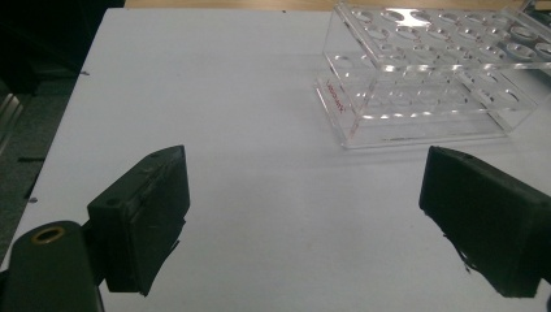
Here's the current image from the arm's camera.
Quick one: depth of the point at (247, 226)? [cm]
16
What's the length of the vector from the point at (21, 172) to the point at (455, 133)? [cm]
116
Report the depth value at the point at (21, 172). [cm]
89
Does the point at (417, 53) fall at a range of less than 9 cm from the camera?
no
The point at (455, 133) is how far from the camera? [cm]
23
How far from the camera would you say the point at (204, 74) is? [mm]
253
